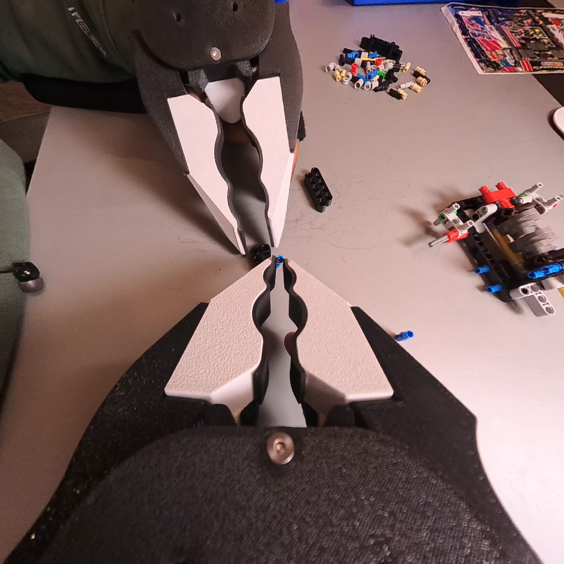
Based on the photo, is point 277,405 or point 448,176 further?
point 448,176

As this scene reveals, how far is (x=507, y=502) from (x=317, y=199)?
0.746 feet

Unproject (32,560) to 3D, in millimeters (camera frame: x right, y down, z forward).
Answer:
(-41, 46, 39)

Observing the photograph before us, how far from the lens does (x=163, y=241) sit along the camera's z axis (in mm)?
192

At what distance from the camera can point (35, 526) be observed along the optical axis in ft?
0.137

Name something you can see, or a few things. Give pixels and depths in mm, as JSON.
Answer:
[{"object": "black holed brick", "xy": [318, 189], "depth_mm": 207}, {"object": "glossy printed instruction booklet", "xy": [506, 36], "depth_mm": 324}]

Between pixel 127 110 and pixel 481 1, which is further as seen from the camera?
pixel 481 1

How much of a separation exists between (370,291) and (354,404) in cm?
12.9

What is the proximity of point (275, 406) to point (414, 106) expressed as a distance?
1.092ft

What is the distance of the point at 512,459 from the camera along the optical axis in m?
0.140

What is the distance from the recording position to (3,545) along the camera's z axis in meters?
0.121

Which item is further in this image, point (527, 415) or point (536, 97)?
point (536, 97)

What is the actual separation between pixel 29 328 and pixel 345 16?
519mm

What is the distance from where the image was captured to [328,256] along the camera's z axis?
0.190 metres

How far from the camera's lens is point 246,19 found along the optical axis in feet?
0.414

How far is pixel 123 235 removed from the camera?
0.635 feet

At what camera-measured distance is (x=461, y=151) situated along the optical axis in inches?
9.37

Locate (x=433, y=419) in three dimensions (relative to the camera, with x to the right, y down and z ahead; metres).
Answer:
(0.037, 0.034, 0.058)
